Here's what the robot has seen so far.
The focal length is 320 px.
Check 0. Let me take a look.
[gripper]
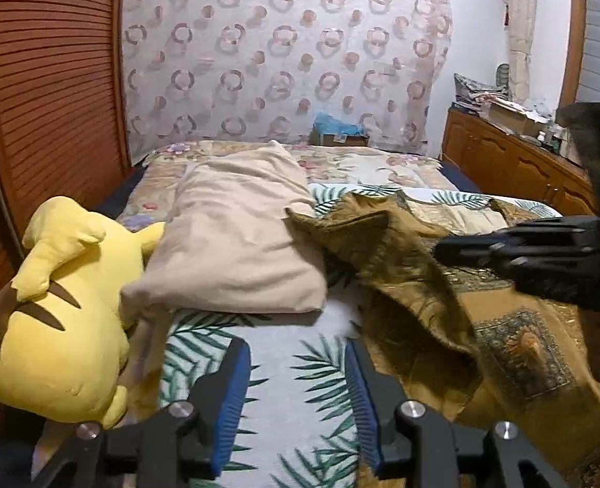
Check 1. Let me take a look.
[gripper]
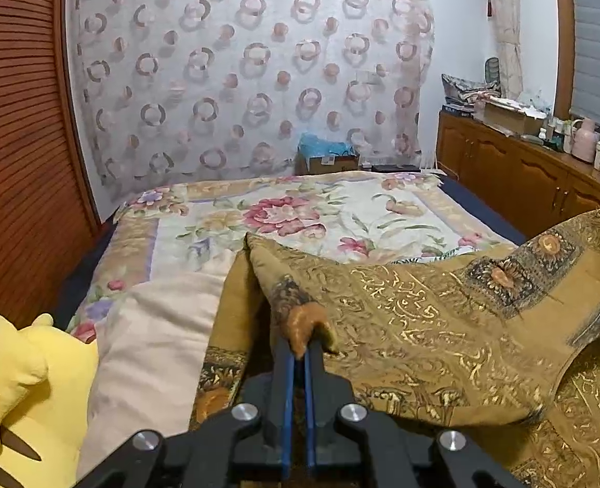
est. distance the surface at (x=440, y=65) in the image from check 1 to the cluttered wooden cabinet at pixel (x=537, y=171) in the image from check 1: 1094 mm
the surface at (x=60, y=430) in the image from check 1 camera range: 281 mm
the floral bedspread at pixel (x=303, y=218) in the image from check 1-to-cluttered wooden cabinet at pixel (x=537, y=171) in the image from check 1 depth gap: 211 mm
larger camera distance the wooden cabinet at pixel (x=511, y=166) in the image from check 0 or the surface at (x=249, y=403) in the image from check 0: The wooden cabinet at pixel (x=511, y=166) in the image from check 0
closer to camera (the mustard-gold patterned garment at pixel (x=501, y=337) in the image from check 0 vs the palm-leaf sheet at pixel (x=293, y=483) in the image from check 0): The palm-leaf sheet
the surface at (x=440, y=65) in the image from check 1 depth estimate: 1875 mm
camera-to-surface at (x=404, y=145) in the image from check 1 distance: 2087 mm
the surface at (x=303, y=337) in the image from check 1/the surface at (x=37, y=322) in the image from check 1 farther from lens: The surface at (x=37, y=322) in the image from check 1
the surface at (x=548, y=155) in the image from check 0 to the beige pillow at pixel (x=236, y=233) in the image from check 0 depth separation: 1063 mm
